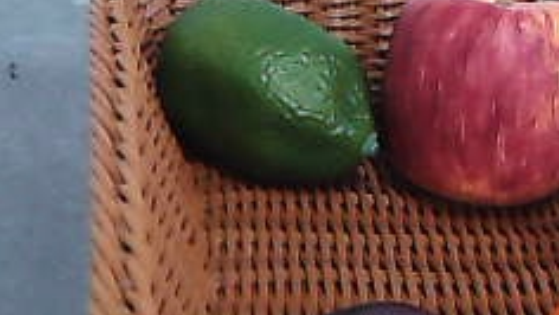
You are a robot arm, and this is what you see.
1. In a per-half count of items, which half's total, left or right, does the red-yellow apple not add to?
left
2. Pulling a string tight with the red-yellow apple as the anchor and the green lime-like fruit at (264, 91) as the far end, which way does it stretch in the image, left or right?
left
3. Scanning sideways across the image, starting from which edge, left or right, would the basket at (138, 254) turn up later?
right
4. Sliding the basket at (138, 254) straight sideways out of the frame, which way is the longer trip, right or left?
right
